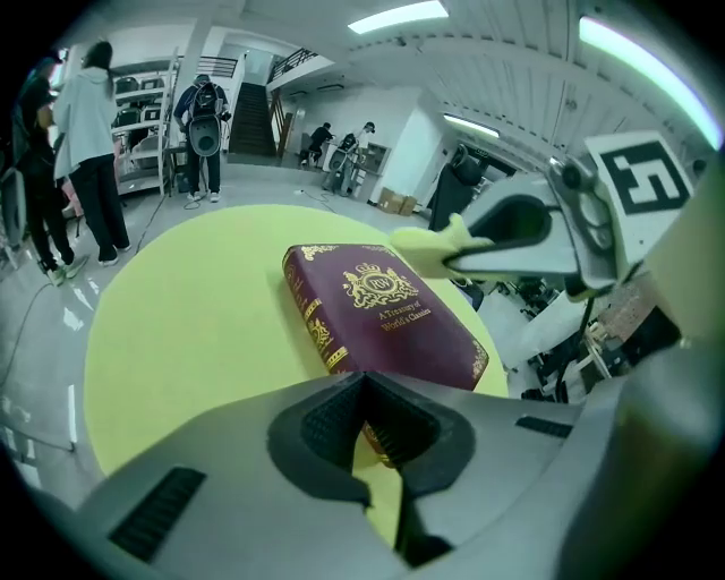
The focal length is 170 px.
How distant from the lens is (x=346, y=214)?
263.0 cm

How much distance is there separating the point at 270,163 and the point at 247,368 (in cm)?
472.2

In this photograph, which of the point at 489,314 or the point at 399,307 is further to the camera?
the point at 489,314

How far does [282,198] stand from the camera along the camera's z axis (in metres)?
2.254

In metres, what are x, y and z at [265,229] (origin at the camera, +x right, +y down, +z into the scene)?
(-0.166, -0.103, 0.265)

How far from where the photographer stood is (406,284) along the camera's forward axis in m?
0.208

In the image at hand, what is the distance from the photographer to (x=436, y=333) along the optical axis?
0.533ft

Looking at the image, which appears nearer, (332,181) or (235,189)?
(235,189)

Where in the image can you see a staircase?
(252,114)

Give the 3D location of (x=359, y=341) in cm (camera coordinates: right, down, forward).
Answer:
(-0.1, 4.0, 12.6)

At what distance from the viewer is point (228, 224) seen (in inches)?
9.23

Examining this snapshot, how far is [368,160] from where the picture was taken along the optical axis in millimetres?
3134

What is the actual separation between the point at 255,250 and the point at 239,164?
3485 millimetres

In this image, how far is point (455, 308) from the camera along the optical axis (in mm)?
314

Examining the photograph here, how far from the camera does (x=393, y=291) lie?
188mm

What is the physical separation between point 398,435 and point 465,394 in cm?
3.8

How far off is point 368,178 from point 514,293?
4381mm

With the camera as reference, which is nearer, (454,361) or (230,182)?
(454,361)
